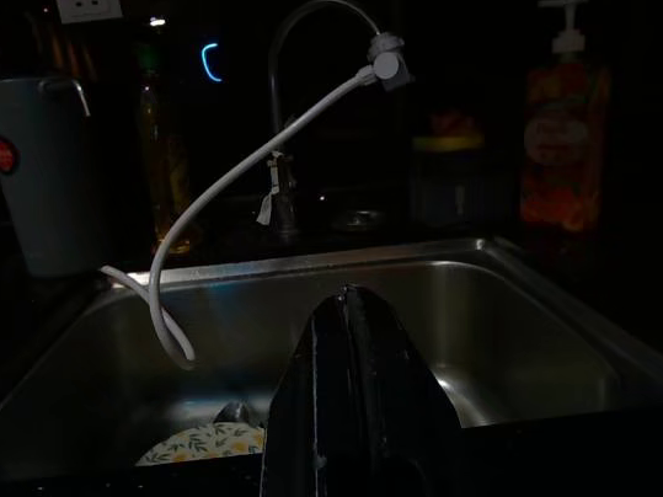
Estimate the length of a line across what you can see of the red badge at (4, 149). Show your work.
Actual size ≈ 4.1 cm
Opposite edges: (1, 136), (10, 172)
Size in pixels = √((10 − 1)² + (172 − 136)²) = 37 px
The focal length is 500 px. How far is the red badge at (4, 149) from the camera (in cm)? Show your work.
Distance from the camera = focal length × actual size / size in pixels = 500 × 4.1 / 37 = 55.4 cm
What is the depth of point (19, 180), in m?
0.582
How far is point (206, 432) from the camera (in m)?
0.606
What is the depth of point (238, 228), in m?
0.738
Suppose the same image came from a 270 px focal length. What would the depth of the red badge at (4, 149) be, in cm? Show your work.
Distance from the camera = focal length × actual size / size in pixels = 270 × 4.1 / 37 = 29.9 cm
